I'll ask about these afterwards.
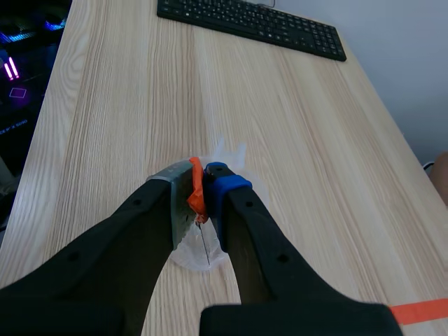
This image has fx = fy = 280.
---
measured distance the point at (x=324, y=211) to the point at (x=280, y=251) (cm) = 32.3
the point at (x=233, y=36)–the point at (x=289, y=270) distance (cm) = 55.0
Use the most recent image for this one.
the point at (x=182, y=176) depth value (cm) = 11.3
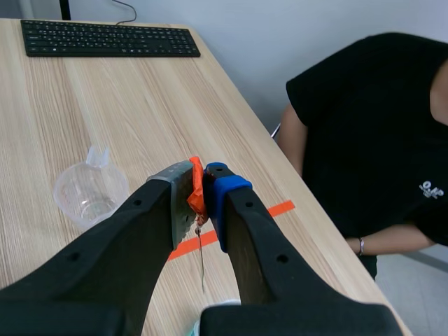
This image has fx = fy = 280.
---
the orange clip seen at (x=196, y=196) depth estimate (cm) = 11.5
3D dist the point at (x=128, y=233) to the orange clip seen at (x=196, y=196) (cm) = 4.3
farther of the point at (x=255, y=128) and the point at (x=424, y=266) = point at (x=424, y=266)
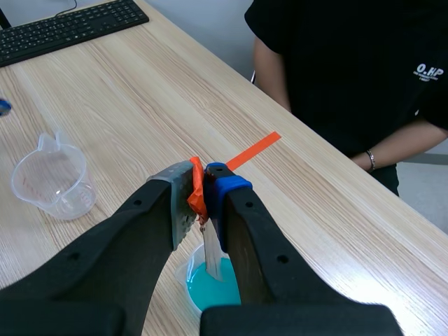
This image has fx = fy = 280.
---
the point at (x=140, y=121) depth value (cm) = 53.7
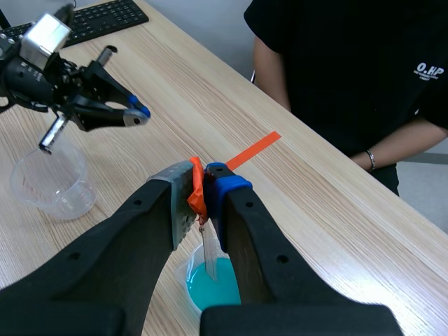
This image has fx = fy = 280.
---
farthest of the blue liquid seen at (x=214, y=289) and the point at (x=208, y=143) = point at (x=208, y=143)
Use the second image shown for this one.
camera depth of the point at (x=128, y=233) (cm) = 7.5
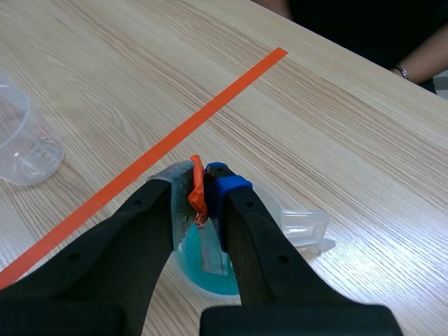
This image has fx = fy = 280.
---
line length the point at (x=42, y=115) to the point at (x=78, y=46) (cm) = 14.4
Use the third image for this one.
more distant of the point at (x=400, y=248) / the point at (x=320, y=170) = point at (x=320, y=170)
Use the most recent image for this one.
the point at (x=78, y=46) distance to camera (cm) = 45.0
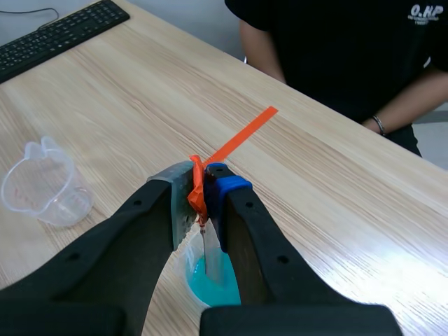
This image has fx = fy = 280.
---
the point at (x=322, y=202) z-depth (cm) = 40.2
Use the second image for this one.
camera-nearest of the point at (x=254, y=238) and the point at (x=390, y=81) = point at (x=254, y=238)
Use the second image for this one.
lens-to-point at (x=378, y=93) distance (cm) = 56.9
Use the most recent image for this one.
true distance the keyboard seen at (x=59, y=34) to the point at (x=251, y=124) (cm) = 55.7
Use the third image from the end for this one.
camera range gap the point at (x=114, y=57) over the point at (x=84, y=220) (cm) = 22.0
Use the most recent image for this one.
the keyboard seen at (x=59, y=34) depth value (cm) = 67.3
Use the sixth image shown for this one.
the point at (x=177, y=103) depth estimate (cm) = 53.1
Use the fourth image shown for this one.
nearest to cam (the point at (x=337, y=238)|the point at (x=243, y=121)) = point at (x=337, y=238)
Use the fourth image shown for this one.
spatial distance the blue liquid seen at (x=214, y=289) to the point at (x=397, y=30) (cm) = 52.5
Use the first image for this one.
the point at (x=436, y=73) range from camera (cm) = 64.3
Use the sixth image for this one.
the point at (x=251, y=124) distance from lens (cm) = 49.0
